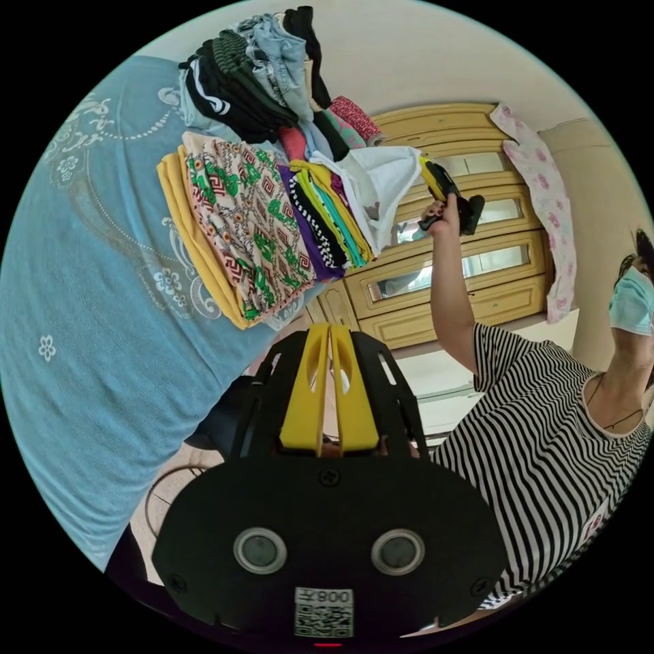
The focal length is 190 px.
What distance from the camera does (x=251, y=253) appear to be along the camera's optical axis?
38.7cm

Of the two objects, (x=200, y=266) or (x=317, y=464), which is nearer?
(x=317, y=464)

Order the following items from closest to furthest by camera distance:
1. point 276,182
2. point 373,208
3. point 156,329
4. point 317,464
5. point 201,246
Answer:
1. point 317,464
2. point 156,329
3. point 201,246
4. point 276,182
5. point 373,208

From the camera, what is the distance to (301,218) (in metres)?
0.670

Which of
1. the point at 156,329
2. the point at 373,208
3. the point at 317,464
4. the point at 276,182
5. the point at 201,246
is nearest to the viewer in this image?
the point at 317,464

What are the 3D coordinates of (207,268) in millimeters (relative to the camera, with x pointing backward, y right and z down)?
(-334, -248, -130)

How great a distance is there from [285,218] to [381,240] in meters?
0.398

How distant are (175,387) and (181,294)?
17.4 centimetres

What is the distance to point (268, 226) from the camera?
1.676ft

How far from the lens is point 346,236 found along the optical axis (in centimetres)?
70.5

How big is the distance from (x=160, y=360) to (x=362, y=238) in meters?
0.743

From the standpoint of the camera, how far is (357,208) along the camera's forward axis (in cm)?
64.8

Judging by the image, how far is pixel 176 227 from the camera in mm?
290

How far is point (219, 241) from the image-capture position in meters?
0.333

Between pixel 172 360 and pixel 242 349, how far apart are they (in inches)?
6.62

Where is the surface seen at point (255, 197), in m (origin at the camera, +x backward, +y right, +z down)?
(-0.450, -0.212, -0.387)

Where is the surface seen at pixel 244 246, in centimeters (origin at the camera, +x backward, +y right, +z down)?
(-39.2, -19.5, -19.8)

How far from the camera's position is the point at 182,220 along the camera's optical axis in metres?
0.283

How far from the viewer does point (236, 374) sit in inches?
15.77

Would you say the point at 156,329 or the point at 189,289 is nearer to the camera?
the point at 156,329

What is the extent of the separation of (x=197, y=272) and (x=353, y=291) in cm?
137.5

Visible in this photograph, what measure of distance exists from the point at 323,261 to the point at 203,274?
1.673ft
